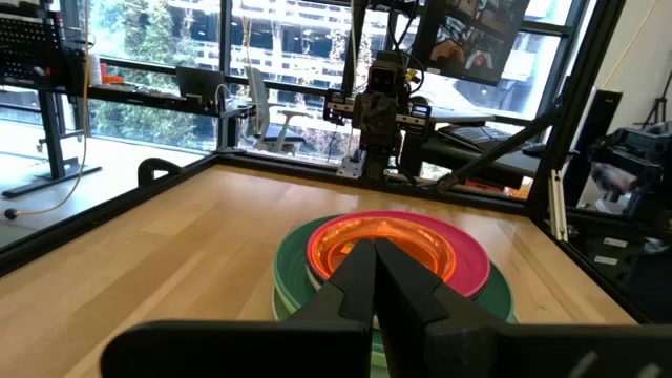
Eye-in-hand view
Prompt: Quick one: the spot at column 307, row 309 or the spot at column 299, row 230, which is farther out from the camera?
Response: spot at column 299, row 230

Prompt: Quick one: the spot at column 294, row 131 or the spot at column 410, row 271, which is farther out from the camera?
Response: spot at column 294, row 131

Prompt: Quick one: the spot at column 214, row 93 or the spot at column 132, row 205, which is farther out from the camera?
Response: spot at column 214, row 93

Prompt: distance the spot at column 299, row 230 and the spot at column 294, row 131
Use m.
Response: 2.875

Prompt: depth of the spot at column 231, row 25
Use m.
Response: 3.023

Prompt: How far is the spot at column 410, row 271 from the spot at column 132, row 205, in m?
Response: 0.561

Prompt: What is the direct line distance between the spot at column 231, row 25 and the spot at column 214, row 93, in m?
Response: 1.293

